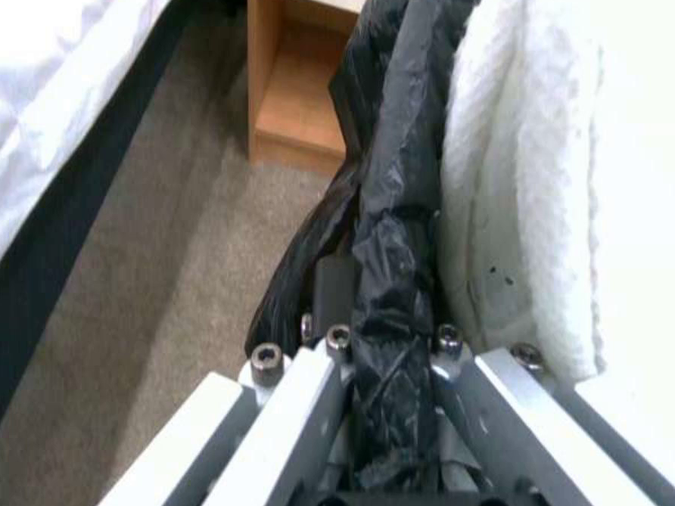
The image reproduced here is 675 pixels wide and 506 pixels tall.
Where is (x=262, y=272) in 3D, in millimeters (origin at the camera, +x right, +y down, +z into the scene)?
(-128, 25, 630)

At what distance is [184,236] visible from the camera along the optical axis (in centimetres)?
62.5

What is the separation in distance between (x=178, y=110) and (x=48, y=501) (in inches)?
21.02

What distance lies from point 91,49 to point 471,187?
23.1cm

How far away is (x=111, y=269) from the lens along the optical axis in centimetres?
57.3

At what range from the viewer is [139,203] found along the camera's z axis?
0.633 metres

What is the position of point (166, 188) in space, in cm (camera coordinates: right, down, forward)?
(-30.7, -8.7, 65.8)

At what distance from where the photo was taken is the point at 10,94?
172 mm

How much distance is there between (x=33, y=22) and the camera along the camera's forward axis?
0.180 m

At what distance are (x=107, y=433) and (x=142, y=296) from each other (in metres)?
0.153

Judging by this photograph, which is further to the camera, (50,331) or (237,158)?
(237,158)

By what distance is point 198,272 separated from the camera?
604mm

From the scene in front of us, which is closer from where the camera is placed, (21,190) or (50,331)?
(21,190)

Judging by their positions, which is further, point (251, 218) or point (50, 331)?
point (251, 218)

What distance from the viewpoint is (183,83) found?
0.772 m

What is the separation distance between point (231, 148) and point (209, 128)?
0.189 feet

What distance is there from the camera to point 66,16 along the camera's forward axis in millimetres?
197

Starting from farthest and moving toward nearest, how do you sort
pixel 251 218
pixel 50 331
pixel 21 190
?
pixel 251 218, pixel 50 331, pixel 21 190

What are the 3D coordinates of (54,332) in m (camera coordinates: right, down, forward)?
(-0.402, 0.085, 0.518)

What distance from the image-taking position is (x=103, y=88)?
23.4 centimetres

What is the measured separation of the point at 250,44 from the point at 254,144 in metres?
0.165

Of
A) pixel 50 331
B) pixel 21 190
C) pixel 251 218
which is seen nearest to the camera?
pixel 21 190

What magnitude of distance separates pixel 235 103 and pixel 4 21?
0.639 meters
